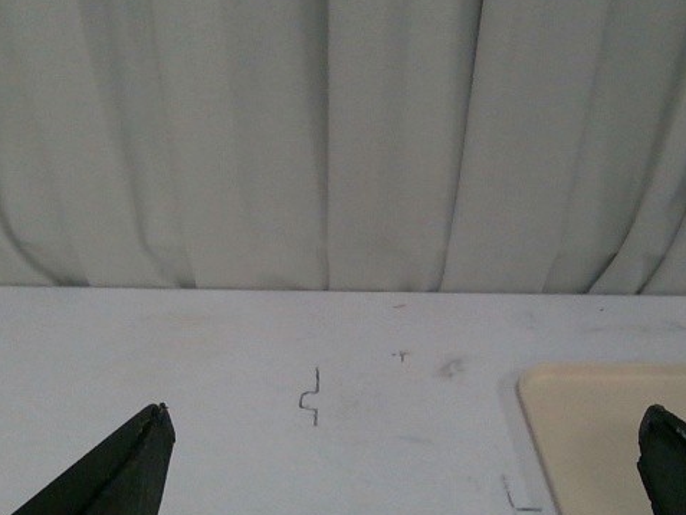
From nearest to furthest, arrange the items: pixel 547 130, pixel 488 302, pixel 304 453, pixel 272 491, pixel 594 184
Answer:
pixel 272 491, pixel 304 453, pixel 547 130, pixel 594 184, pixel 488 302

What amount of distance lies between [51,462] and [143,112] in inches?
11.69

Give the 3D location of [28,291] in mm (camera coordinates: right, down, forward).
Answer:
(-351, 38, 633)

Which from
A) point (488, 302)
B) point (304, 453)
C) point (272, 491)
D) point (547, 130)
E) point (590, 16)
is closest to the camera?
point (272, 491)

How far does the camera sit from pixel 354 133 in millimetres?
509

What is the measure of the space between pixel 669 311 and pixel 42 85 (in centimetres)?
63.6

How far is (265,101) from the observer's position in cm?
49.5

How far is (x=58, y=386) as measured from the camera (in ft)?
1.607

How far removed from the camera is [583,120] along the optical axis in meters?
0.503

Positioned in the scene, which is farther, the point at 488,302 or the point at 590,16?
the point at 488,302

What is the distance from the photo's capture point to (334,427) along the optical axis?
0.446 m

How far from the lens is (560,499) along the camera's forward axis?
1.244 ft

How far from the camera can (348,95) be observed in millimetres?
490

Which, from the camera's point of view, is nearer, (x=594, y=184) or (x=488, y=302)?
(x=594, y=184)

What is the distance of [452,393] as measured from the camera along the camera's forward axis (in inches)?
18.89

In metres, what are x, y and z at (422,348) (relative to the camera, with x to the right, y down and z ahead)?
(0.074, 0.086, 0.535)

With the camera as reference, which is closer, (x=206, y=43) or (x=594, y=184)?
(x=206, y=43)

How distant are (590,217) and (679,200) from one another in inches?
3.21

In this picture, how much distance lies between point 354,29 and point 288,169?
5.33 inches

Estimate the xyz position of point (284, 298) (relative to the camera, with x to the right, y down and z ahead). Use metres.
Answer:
(-0.063, 0.045, 0.619)

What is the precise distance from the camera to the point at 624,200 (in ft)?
1.827

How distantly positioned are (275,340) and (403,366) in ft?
0.414

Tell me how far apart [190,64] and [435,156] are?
22.3 centimetres
